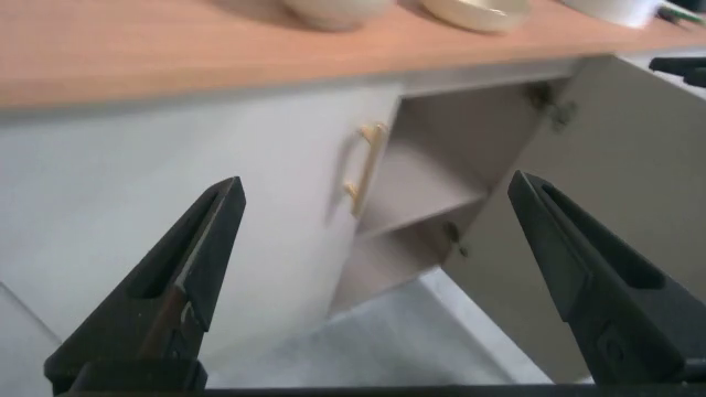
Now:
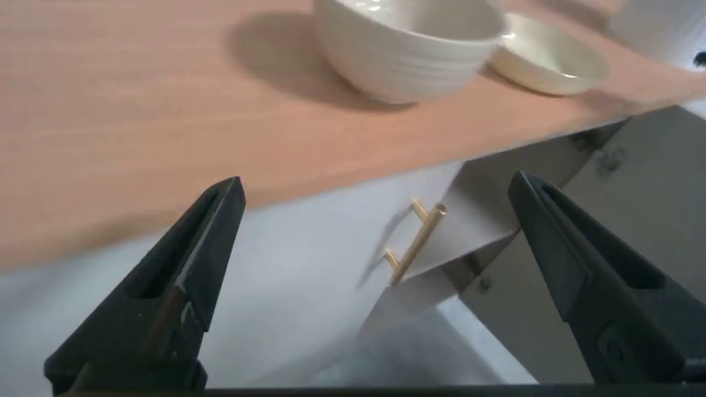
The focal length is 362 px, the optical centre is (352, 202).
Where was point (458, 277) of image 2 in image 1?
[436, 244]
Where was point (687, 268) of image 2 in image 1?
[635, 209]
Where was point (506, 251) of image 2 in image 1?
[482, 217]
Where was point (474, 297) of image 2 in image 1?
[455, 265]
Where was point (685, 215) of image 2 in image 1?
[629, 159]
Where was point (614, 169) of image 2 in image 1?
[567, 122]
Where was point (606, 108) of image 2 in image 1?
[531, 44]
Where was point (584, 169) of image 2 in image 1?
[541, 126]
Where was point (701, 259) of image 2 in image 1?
[645, 199]
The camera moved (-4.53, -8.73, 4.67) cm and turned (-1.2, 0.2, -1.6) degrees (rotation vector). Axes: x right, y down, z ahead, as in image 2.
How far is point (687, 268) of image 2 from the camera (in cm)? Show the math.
In image 1: (635, 209)
Lens distortion: small
Corrected for the turn = (635, 209) rotated by (1.2, -0.2, 1.6) degrees = (633, 209)
Parallax in y = 209 - 268 = -59 px
Pixels from centre = 209 - 202 = 7 px
Depth = (focal length * move down - pixels from centre * move ahead) / parallax = (362 * (-8.73) - 7 * 4.67) / (-59) = (-3160.26 - 32.69) / (-59) = -3192.95 / (-59) = 54.1 cm
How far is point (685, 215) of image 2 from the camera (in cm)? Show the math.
In image 1: (629, 159)
Lens distortion: small
Corrected for the turn = (629, 159) rotated by (1.2, -0.2, 1.6) degrees = (629, 159)
Parallax in x = 629 - 685 = -56 px
Pixels from centre = 629 - 352 = 277 px
Depth = (focal length * move right - pixels from centre * move ahead) / parallax = (362 * (-4.53) - 277 * 4.67) / (-56) = (-1639.86 - 1293.59) / (-56) = -2933.45 / (-56) = 52.4 cm
